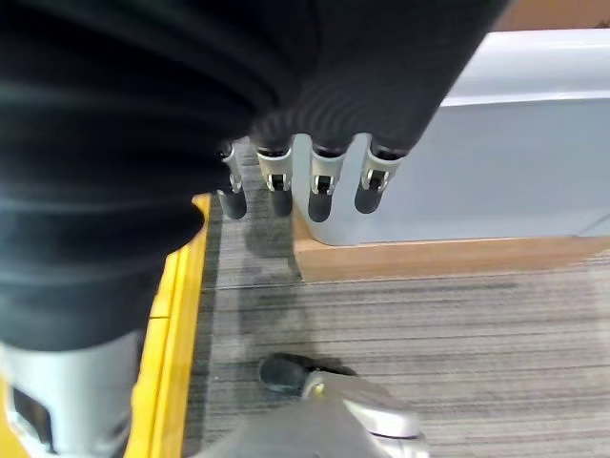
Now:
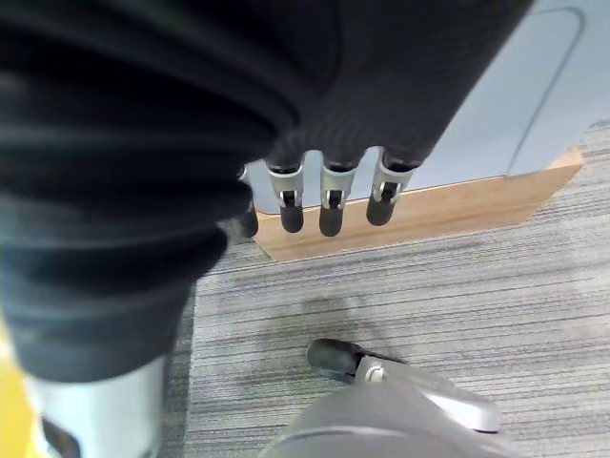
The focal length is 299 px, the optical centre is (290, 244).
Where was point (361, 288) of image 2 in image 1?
[395, 319]
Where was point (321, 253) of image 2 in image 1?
[355, 277]
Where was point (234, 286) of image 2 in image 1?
[259, 305]
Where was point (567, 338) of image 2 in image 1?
[588, 385]
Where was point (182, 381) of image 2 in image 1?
[196, 404]
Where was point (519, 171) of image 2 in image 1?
[593, 234]
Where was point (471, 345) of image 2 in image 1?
[501, 388]
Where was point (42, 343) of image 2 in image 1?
on the gripper
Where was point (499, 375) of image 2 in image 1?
[526, 419]
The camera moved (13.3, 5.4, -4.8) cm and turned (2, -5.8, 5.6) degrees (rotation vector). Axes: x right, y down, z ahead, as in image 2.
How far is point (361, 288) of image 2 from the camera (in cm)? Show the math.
Same point in image 1: (395, 319)
Lens distortion: small
Corrected for the turn = (395, 319) rotated by (-2, 5.8, -5.6) degrees = (439, 321)
Parallax in x = 439 - 361 = 78 px
Pixels from centre = 439 - 290 = 149 px
Depth = (focal length * move right - pixels from centre * move ahead) / parallax = (299 * 13.3 - 149 * (-4.8)) / 78 = (3976.7 - (-715.2)) / 78 = 4691.9 / 78 = 60.2 cm
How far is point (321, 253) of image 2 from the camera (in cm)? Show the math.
Same point in image 1: (355, 277)
Lens distortion: small
Corrected for the turn = (355, 277) rotated by (-2, 5.8, -5.6) degrees = (391, 280)
Parallax in x = 391 - 321 = 70 px
Pixels from centre = 391 - 290 = 101 px
Depth = (focal length * move right - pixels from centre * move ahead) / parallax = (299 * 13.3 - 101 * (-4.8)) / 70 = (3976.7 - (-484.8)) / 70 = 4461.5 / 70 = 63.7 cm
